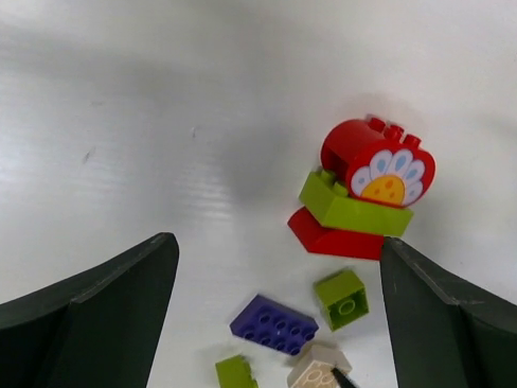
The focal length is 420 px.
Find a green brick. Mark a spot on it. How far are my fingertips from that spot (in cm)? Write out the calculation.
Where the fingertips would meet: pixel (273, 244), depth ≈ 14.9 cm
Green brick: pixel (336, 210), depth ≈ 23.0 cm
Forward = object depth - fingertip depth = 23.0 - 14.9 = 8.1 cm
Right of the fingertips ≈ 3.1 cm
Down from the fingertips ≈ -1.0 cm
Straight-line distance = sqrt(forward^2 + right^2 + down^2) = sqrt(8.1^2 + 3.1^2 + (-1.0)^2) = 8.7 cm
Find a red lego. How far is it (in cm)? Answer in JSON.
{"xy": [386, 170], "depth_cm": 23.0}
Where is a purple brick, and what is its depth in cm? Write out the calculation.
Position in the image: (267, 323)
Edge pixels: (265, 346), (283, 305)
Apparent span = sqrt((283 - 265)^2 + (346 - 305)^2) = 45 px
True span ≈ 3.3 cm
Distance from the camera = focal length * true span / apparent span = 420 * 3.3 / 45 = 30.8 cm
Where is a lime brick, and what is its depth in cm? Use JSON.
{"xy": [340, 292], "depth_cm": 28.8}
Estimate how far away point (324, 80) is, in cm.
22.2
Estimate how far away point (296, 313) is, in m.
0.30
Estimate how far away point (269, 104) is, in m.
0.22
